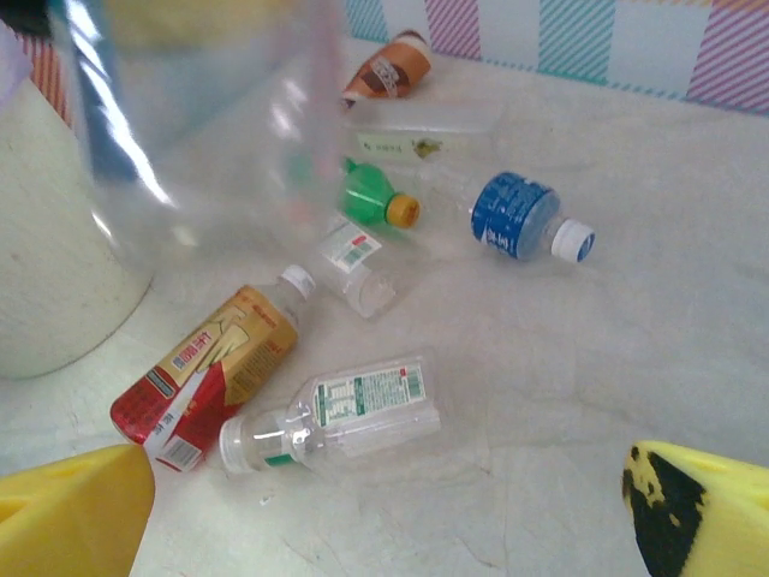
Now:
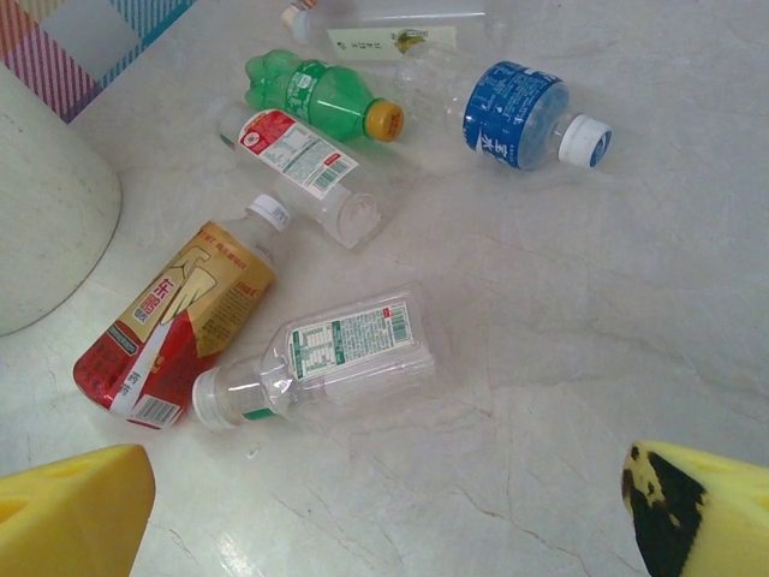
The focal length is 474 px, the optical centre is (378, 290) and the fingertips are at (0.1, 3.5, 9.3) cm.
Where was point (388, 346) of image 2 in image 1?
[404, 401]
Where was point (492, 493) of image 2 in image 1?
[489, 545]
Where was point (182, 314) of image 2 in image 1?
[216, 364]
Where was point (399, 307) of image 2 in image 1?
[414, 368]
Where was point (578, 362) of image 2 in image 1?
[567, 428]
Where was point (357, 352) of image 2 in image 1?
[376, 405]
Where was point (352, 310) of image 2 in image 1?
[372, 369]
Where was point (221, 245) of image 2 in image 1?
[256, 306]
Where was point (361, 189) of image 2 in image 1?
[381, 267]
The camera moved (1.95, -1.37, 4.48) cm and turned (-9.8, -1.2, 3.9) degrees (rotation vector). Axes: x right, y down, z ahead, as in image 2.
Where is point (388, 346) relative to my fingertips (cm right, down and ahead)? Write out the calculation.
Match in image 1: (404, 401)
Lens distortion: small
Corrected for the turn = (404, 401) rotated by (9.8, 1.2, -3.9) degrees = (418, 316)
Disparity in x = 418 - 388 = 30 px
Pixels from centre = 418 - 378 = 40 px
Depth = (focal length * move right - pixels from centre * move ahead) / disparity = (474 * 1.95 - 40 * 4.48) / 30 = (924.3 - 179.2) / 30 = 745.1 / 30 = 24.8 cm
Right of the camera = (x - centre x) * depth / focal length = (388 - 378) * 24.8 / 474 = 0.5 cm
Down from the camera = (y - centre y) * depth / focal length = (346 - 290) * 24.8 / 474 = 2.9 cm
From the fingertips = (right, down, depth) - fingertips = (0.5, 2.9, 24.8) - (0.1, 3.5, 9.3) = (0.4, -0.6, 15.5) cm
Is that point where the fingertips would close? no
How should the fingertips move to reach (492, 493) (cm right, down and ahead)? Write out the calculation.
Match in image 1: (489, 545)
Lens distortion: small
Corrected for the turn = (489, 545) rotated by (9.8, 1.2, -3.9) degrees = (505, 442)
Disparity in y = 442 - 493 = -51 px
Pixels from centre = 442 - 290 = 152 px
Depth = (focal length * move down - pixels from centre * move ahead) / disparity = (474 * (-1.37) - 152 * 4.48) / (-51) = (-649.38 - 680.96) / (-51) = -1330.34 / (-51) = 26.1 cm
Right of the camera = (x - centre x) * depth / focal length = (492 - 378) * 26.1 / 474 = 6.3 cm
Down from the camera = (y - centre y) * depth / focal length = (493 - 290) * 26.1 / 474 = 11.2 cm
From the fingertips = (right, down, depth) - fingertips = (6.3, 11.2, 26.1) - (0.1, 3.5, 9.3) = (6.2, 7.7, 16.8) cm
Is that point where the fingertips would close? no
